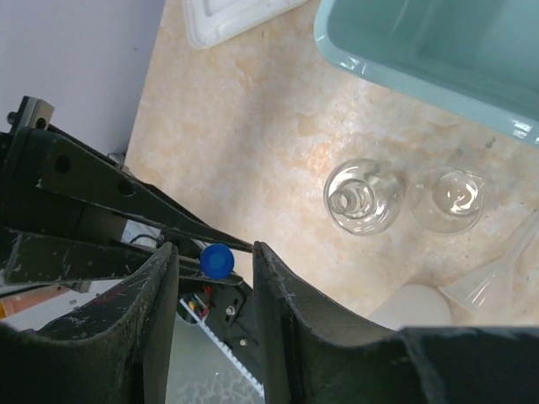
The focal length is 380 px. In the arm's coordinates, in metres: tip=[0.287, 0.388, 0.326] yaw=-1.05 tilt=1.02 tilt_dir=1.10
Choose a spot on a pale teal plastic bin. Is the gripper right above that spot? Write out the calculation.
Pale teal plastic bin: pixel (482, 48)
Going straight down, the gripper lands at: (425, 200)
Error right in the image ≈ 0.045 m
Error up in the image ≈ 0.138 m
Image right, in the arm's axes = (cos(yaw), sin(yaw)) = (cos(-1.05), sin(-1.05)) = (0.498, -0.867)
Image up, in the arm's axes = (-sin(yaw), cos(yaw)) = (0.867, 0.498)
Move = error right × image right + error up × image up = 0.045 × (0.498, -0.867) + 0.138 × (0.867, 0.498) = (0.142, 0.030) m
Target = tip + move = (0.287, 0.388) + (0.142, 0.030) = (0.429, 0.418) m
Length of the move = √(0.142² + 0.030²) = 0.145 m
Lined up (within 0.02 m)? 0.145 ≥ 0.02, so no
